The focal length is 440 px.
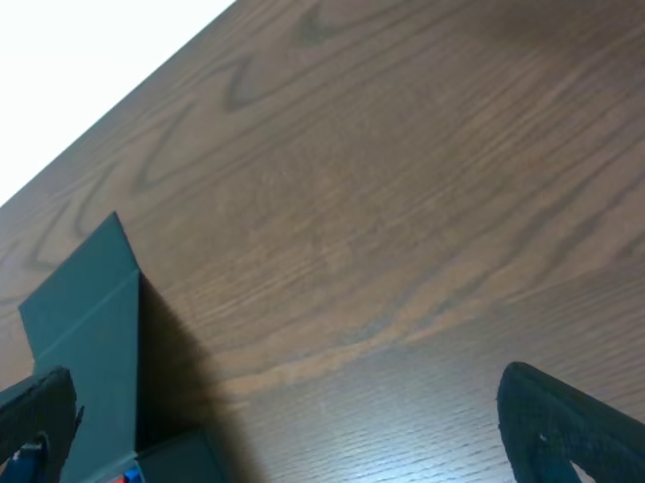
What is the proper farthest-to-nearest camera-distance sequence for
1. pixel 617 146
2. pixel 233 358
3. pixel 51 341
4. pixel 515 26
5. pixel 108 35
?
1. pixel 51 341
2. pixel 108 35
3. pixel 233 358
4. pixel 515 26
5. pixel 617 146

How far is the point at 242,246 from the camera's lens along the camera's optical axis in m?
0.384

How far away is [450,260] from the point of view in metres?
0.313

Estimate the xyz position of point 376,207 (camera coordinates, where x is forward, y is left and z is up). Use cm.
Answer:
(33.8, -4.0, 2.6)

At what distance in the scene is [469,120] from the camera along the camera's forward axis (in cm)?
31.7

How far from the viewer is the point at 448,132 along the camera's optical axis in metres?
0.322

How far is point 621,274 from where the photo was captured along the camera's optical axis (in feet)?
0.900

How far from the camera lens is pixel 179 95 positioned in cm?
43.2

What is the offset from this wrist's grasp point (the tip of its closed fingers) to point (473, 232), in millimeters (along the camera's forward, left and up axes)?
(215, -112, 40)

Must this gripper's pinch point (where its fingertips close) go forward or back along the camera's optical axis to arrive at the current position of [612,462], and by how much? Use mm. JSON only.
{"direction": "back", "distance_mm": 25}

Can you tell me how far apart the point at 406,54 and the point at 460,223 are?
137mm

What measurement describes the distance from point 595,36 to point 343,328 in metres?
0.256

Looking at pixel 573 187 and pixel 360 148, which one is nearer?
pixel 573 187

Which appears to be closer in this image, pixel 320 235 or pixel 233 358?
pixel 320 235

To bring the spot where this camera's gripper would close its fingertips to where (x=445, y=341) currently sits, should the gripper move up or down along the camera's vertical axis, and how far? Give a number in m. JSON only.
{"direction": "down", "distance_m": 0.035}

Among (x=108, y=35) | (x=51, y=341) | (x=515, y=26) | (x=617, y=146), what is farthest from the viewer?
(x=51, y=341)

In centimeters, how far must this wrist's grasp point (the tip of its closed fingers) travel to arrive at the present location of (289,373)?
27.1

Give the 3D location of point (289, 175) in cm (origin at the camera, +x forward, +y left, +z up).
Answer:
(37.2, 2.9, 5.7)

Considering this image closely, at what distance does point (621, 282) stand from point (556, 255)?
0.036 m

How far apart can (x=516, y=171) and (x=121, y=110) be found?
40.1 cm

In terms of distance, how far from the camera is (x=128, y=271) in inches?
17.20

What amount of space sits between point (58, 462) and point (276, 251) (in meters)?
0.289

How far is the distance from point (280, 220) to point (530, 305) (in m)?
0.195

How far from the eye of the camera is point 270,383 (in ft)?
1.183

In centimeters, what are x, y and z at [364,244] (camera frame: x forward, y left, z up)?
(33.9, -3.1, -0.3)

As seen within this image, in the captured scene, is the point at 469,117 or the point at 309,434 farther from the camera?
the point at 309,434

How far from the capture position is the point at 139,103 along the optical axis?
45.5 centimetres
